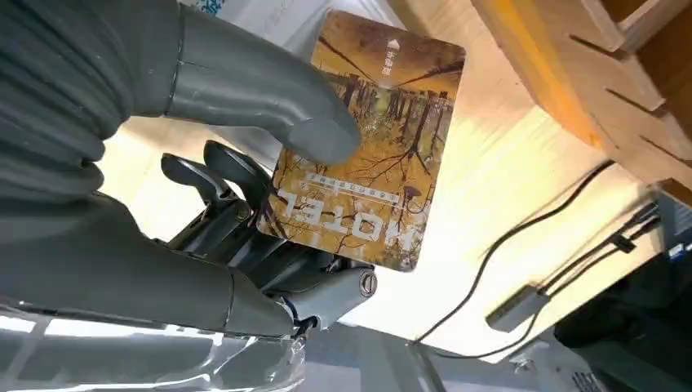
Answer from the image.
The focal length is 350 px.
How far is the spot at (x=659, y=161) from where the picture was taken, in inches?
Close to 6 inches.
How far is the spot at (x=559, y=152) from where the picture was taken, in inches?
Close to 11 inches.
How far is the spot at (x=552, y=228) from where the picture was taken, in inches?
Close to 14 inches.
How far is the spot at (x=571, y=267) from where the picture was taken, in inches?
Close to 16 inches.
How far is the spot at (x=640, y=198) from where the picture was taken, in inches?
Close to 15 inches.
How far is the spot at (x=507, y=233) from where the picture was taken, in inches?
Close to 13 inches.
